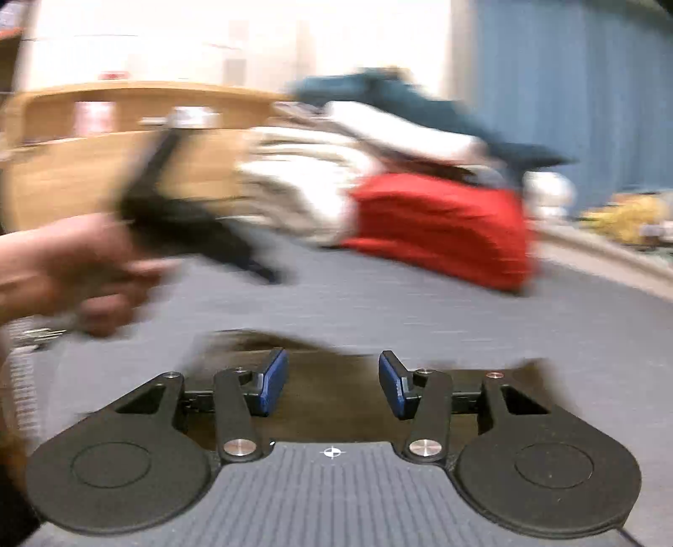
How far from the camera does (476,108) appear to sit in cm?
173.2

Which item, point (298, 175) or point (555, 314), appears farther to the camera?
point (298, 175)

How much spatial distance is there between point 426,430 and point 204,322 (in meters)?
0.574

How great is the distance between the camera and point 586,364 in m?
0.475

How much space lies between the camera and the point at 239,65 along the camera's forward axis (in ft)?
4.043

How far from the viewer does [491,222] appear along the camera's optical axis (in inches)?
31.37

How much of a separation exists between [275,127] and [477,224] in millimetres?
965

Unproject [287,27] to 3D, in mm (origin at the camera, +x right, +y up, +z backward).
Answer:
(-256, 1382, -1294)

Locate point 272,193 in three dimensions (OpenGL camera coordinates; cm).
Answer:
(-26.6, 38.5, -130.0)

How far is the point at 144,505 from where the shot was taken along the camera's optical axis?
1.45 inches

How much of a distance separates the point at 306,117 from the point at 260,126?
0.352m

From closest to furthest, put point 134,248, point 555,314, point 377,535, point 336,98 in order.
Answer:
point 377,535 < point 134,248 < point 555,314 < point 336,98

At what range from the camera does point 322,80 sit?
126.6 centimetres

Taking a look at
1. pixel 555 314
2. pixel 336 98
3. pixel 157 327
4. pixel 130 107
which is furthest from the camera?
pixel 336 98

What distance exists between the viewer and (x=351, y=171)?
3.601 feet

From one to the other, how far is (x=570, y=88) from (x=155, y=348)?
2460 mm

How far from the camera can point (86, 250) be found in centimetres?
17.2

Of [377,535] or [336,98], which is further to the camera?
[336,98]

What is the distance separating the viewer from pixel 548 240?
1.214m

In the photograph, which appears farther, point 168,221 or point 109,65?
point 109,65

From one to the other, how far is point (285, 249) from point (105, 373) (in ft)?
2.369

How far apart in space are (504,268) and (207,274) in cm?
81.6

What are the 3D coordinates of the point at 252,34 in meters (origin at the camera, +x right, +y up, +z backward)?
(-0.413, 1.240, -1.184)
